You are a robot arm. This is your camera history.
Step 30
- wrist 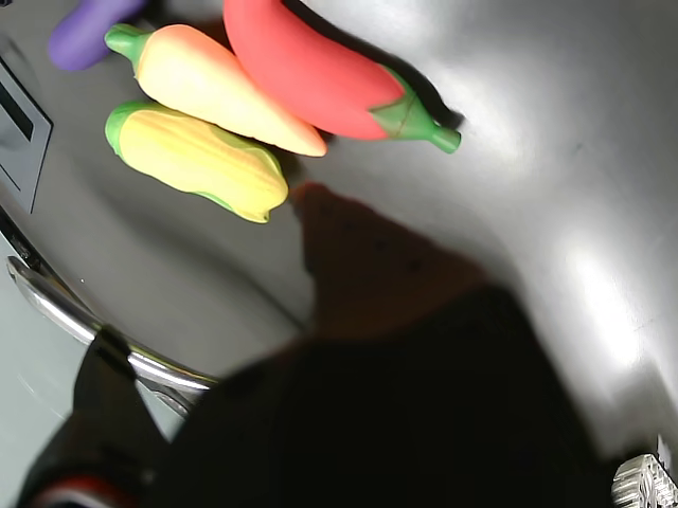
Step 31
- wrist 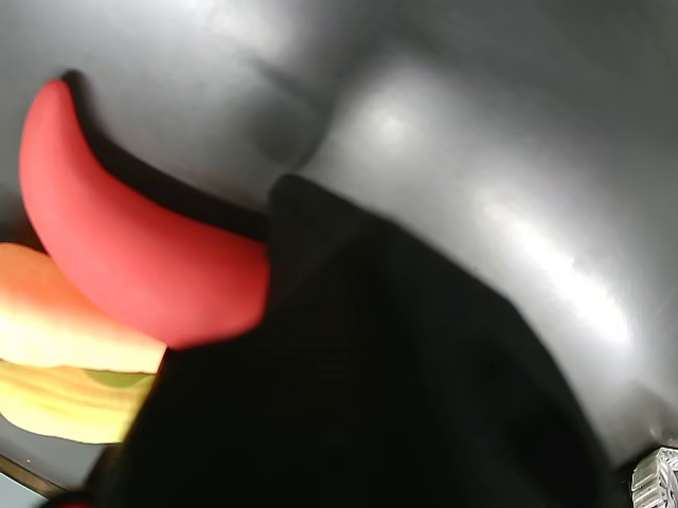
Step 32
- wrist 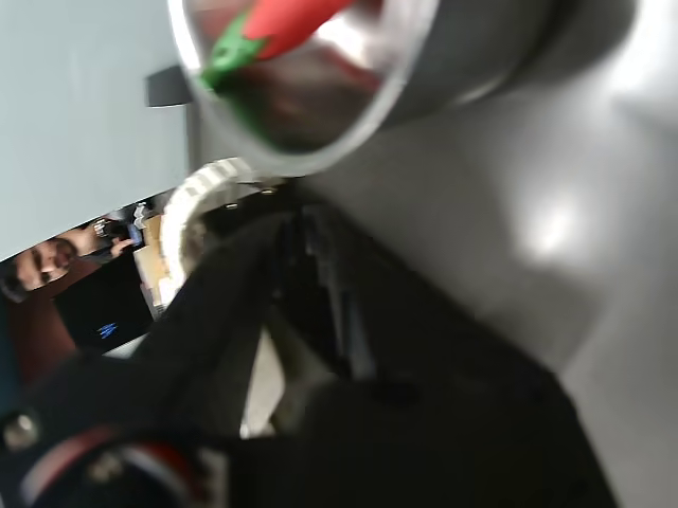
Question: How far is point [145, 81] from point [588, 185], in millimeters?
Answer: 460 millimetres

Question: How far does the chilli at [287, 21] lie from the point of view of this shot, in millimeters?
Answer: 213 millimetres

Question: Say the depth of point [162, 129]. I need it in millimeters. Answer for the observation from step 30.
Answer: 235 millimetres

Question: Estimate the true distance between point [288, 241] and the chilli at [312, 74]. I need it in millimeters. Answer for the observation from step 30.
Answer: 131 millimetres

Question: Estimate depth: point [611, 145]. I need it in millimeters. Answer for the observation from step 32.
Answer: 163 millimetres

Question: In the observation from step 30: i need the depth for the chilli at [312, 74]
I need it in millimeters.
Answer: 193 millimetres

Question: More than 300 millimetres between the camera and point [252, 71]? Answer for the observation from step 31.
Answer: no

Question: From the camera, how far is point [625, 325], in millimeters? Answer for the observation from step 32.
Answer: 185 millimetres

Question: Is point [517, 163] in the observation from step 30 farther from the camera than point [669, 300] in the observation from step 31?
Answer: yes

